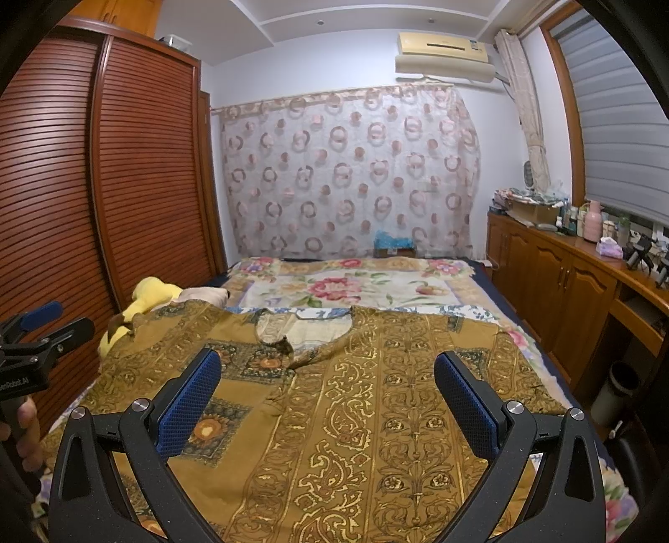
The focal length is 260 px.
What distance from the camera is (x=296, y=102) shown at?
1.819 meters

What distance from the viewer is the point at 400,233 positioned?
210.2cm

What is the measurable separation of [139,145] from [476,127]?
7.692 feet

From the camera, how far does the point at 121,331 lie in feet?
1.771

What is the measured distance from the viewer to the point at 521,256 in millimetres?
1397

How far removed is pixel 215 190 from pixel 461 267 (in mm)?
2099

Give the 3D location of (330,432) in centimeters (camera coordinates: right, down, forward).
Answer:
(0.2, 16.1, 23.3)

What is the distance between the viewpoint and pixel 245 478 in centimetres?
17.3

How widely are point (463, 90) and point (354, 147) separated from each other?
1138mm

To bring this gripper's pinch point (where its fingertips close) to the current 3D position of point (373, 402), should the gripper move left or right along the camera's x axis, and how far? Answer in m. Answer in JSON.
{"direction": "right", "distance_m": 0.050}

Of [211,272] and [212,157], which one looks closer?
[211,272]

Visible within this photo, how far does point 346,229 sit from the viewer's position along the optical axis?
2.175 m

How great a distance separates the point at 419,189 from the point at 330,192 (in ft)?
2.419

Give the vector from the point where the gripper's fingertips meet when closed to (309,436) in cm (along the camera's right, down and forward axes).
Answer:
(-2.1, 12.8, 9.9)

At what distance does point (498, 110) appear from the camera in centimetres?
152.3

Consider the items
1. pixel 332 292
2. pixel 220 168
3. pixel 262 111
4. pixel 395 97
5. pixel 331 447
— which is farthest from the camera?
pixel 220 168

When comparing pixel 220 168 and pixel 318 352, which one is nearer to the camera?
pixel 318 352

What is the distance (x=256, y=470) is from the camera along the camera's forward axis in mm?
183

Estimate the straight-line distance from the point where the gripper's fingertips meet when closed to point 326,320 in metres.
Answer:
0.323

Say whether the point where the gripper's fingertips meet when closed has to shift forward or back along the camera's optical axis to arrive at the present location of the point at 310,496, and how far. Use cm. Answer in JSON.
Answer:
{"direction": "forward", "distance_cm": 3.1}

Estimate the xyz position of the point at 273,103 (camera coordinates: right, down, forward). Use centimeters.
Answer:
(-47.7, -150.8, 183.9)

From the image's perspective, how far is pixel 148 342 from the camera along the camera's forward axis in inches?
13.68

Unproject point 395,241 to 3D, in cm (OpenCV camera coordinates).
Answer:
(54.4, -28.7, 202.9)

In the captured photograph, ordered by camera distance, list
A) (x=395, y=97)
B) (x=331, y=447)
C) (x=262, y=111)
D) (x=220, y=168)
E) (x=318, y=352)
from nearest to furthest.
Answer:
1. (x=331, y=447)
2. (x=318, y=352)
3. (x=395, y=97)
4. (x=262, y=111)
5. (x=220, y=168)

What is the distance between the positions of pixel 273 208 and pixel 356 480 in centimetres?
222.5

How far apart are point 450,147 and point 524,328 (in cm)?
162.1
